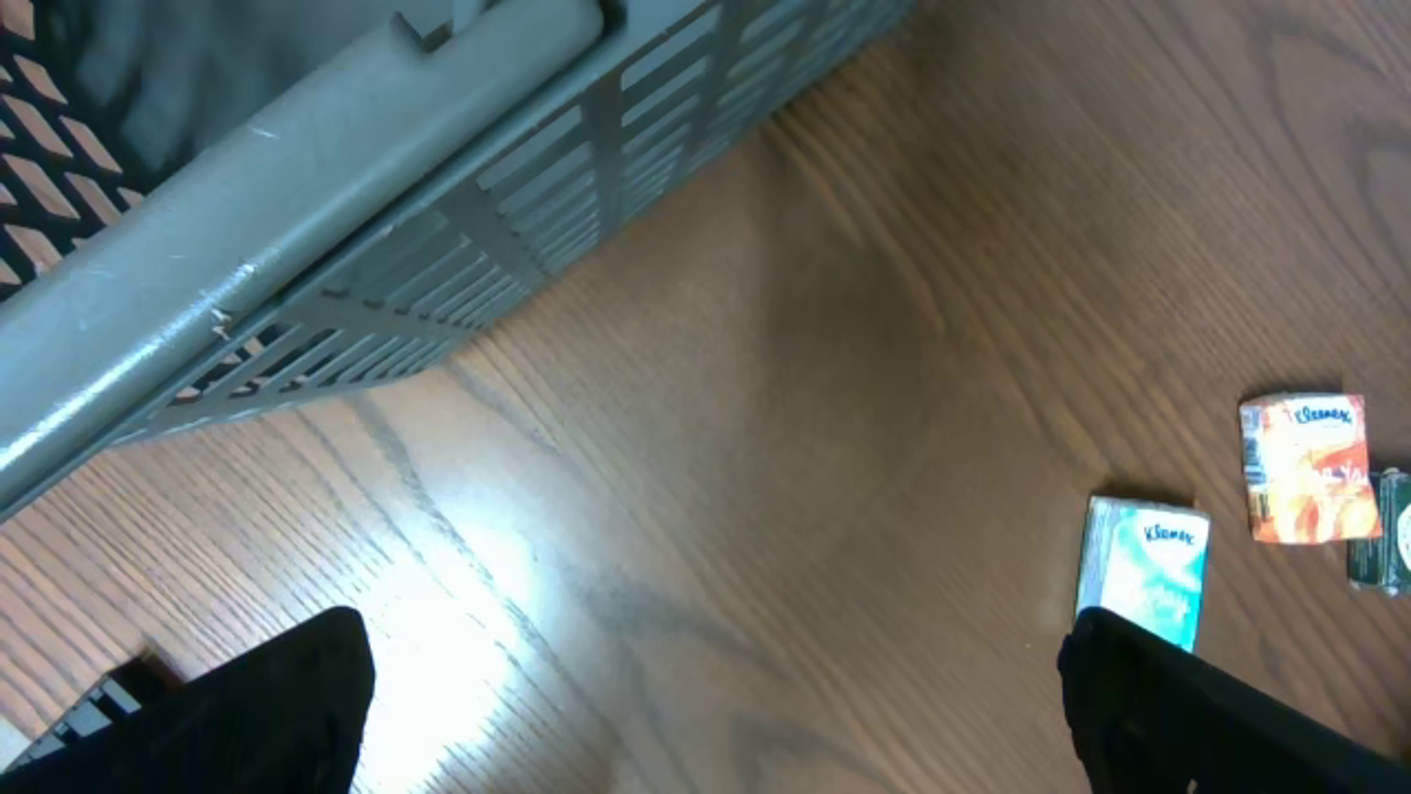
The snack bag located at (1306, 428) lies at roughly 35.4 cm from the camera.
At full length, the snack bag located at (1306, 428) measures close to 7.4 cm.
